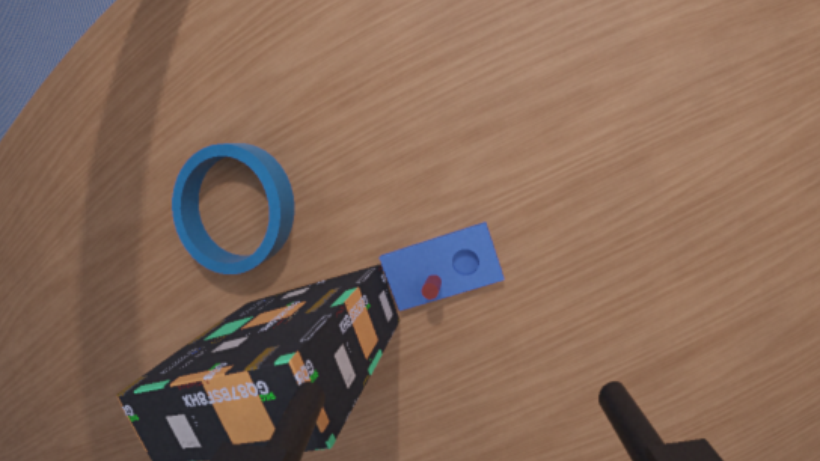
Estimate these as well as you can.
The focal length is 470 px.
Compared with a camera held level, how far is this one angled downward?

75°

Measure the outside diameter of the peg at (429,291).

1.1 centimetres

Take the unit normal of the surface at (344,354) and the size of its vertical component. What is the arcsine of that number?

0°

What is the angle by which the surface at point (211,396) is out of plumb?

90°

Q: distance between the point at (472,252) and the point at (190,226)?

20.9 centimetres

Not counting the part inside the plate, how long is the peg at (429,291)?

2.0 centimetres

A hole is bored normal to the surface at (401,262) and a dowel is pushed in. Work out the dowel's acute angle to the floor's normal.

0°

